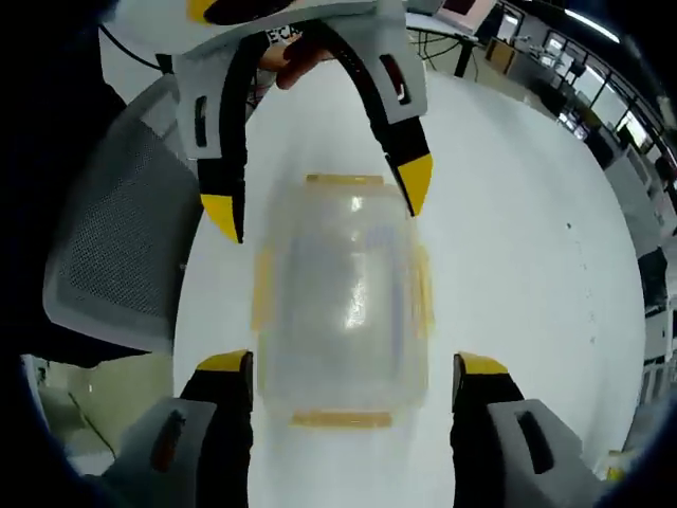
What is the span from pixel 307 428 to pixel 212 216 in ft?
0.644

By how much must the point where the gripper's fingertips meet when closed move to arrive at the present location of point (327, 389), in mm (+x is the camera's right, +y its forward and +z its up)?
(-30, 52, -66)

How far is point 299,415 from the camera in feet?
0.556

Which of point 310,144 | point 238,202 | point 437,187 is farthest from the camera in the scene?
point 310,144

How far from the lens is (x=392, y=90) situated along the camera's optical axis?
0.255 feet

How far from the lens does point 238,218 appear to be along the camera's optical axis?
0.127 m

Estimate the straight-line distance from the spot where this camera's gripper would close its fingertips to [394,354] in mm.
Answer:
80

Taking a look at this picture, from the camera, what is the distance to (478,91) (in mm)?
412

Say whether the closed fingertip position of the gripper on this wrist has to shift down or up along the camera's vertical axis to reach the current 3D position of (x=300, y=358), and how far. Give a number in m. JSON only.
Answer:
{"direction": "down", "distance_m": 0.038}

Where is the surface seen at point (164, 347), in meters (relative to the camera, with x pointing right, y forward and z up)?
(-0.210, 0.178, -0.103)

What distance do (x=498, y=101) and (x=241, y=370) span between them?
0.754 metres

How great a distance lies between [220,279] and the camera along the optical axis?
0.712ft

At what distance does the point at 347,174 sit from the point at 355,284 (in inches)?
5.46

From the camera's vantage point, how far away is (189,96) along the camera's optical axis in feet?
0.208

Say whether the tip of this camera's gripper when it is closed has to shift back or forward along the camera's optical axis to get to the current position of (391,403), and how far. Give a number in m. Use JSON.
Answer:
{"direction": "forward", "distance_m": 0.047}

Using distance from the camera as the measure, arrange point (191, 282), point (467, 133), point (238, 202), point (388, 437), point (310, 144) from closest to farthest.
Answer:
point (238, 202) → point (388, 437) → point (191, 282) → point (310, 144) → point (467, 133)

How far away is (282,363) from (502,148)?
48.1 cm

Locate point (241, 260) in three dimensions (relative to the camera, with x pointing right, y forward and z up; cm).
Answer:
(-11.4, 22.5, -0.4)

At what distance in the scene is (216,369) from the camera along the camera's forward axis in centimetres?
7.6

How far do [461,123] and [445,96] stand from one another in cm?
11.1

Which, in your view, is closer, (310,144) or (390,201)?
(390,201)

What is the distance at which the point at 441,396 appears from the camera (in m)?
0.176

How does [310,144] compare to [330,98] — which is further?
[330,98]

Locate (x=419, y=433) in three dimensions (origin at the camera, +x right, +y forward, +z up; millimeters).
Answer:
(70, 162, -172)

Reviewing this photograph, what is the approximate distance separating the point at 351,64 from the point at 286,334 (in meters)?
0.212

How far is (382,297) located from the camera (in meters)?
0.212

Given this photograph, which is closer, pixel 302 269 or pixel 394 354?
pixel 394 354
